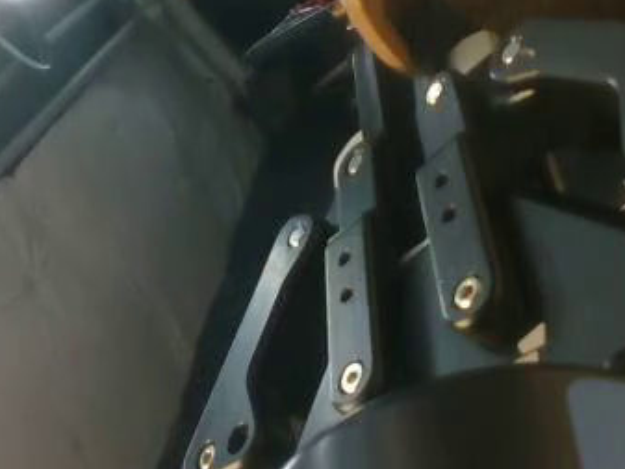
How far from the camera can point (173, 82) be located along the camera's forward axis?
478.2 cm

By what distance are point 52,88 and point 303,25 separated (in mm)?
916

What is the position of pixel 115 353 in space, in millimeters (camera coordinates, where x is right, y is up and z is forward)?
(-559, -337, 3201)

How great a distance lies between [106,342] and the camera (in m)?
3.203

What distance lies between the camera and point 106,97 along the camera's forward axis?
4.159 m

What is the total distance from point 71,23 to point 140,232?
3.402ft

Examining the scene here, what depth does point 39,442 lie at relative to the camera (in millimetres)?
2694

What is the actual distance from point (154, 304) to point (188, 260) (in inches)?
15.89

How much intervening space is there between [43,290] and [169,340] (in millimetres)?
530

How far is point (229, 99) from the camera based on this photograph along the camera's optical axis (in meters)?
5.234

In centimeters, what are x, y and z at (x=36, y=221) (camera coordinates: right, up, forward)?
(-80.3, 3.8, 326.4)

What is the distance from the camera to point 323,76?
5.457m

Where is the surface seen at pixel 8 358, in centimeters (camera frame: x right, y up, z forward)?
(-75.1, -30.7, 278.4)

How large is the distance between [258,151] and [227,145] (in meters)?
0.283

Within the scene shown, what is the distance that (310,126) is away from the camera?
5.074 m

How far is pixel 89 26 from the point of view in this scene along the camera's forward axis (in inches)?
174.88

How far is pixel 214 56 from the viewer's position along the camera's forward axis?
5.158 m

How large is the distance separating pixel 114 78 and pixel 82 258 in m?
1.167
